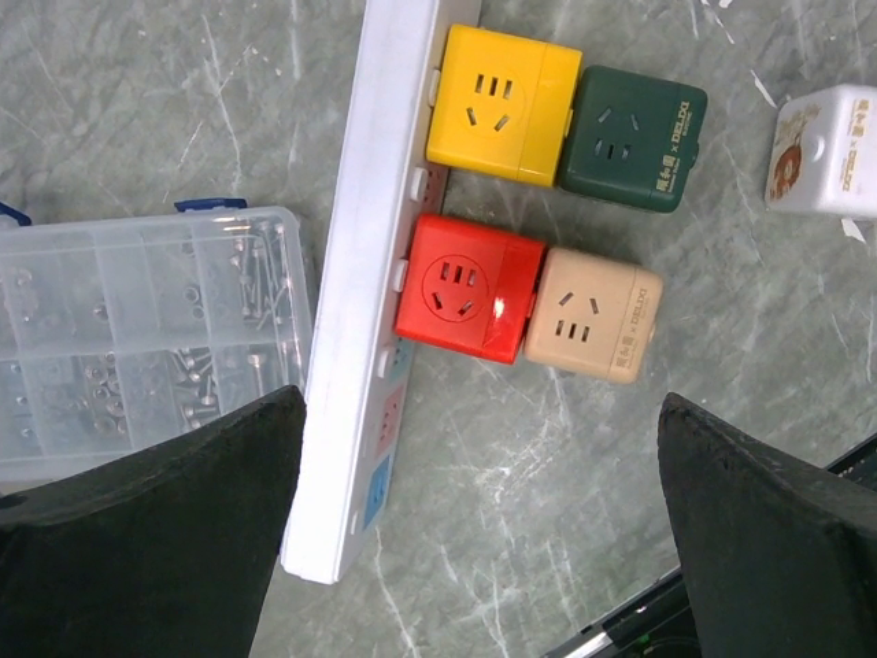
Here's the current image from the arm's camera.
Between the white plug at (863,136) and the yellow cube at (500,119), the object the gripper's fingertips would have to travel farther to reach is the white plug.
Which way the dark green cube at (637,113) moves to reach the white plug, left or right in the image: right.
